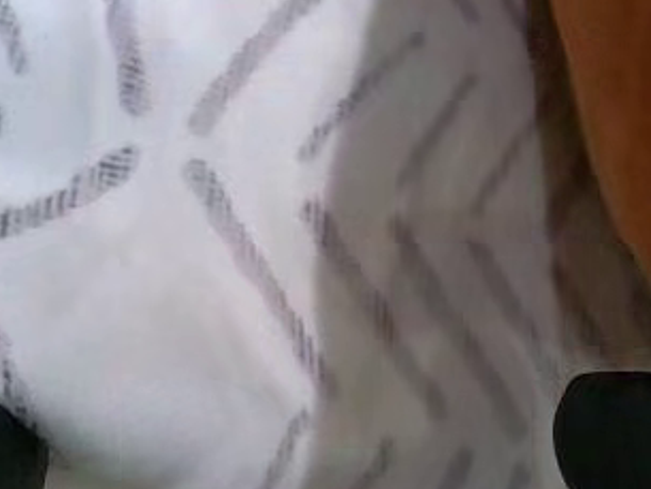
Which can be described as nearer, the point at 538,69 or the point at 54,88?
the point at 54,88

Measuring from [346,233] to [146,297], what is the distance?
33 millimetres

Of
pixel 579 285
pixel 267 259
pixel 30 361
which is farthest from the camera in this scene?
pixel 579 285

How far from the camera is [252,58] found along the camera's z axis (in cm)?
12.8

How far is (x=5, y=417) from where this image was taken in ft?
0.312

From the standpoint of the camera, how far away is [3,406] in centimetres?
9.6

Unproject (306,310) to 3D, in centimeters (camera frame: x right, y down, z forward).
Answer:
(-0.3, 0.9, 11.7)

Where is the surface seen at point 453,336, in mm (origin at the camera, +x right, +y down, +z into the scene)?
(18, 13, 126)

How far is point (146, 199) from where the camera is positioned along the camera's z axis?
110 mm

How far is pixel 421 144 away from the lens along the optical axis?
0.137 meters

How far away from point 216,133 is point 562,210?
0.058 meters

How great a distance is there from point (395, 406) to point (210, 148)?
0.043m

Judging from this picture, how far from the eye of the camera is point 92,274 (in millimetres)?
102

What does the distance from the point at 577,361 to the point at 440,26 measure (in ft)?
0.194

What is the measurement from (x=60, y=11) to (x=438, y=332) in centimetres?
6.8

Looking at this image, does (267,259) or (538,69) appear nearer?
(267,259)

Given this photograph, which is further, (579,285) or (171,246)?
(579,285)

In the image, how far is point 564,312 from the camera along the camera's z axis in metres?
0.137

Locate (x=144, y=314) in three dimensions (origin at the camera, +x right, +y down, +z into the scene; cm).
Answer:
(-2.2, 0.9, 10.3)

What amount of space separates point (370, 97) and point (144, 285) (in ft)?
0.165

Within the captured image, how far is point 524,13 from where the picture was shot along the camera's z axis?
6.19 inches

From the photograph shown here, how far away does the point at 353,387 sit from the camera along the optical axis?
116 millimetres

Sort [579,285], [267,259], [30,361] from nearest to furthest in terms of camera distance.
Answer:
[30,361] < [267,259] < [579,285]
